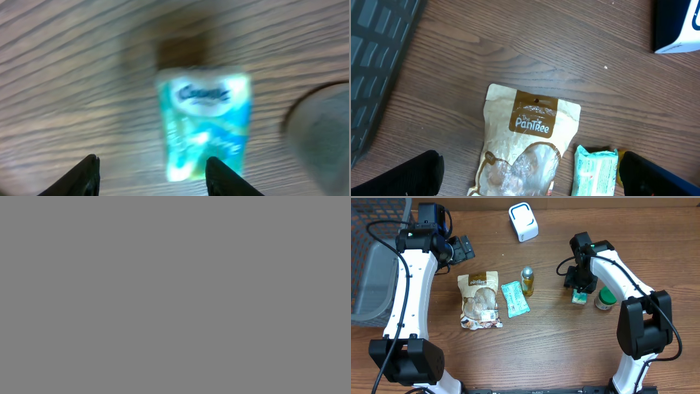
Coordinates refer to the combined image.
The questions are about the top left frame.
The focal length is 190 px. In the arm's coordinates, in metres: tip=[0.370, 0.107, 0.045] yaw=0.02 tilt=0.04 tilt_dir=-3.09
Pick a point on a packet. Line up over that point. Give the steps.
Packet: pixel (204, 126)
Spot straight below the gripper: (160, 133)
Offset right in the picture ≈ 0.025 m
Offset up in the picture ≈ 0.009 m
Picture right, in the arm's axes = (cos(yaw), sin(yaw)) = (cos(0.02), sin(0.02)) = (1.000, 0.020)
Picture up, in the arm's axes = (-sin(yaw), cos(yaw)) = (-0.020, 1.000)
Move = offset right × picture right + offset up × picture up = 0.025 × (1.000, 0.020) + 0.009 × (-0.020, 1.000) = (0.025, 0.009) m
Target = tip + move = (0.370, 0.107) + (0.025, 0.009) = (0.395, 0.116) m
Length of the move = √(0.025² + 0.009²) = 0.027 m
Already lined up (within 0.02 m)? 0.027 ≥ 0.02, so no
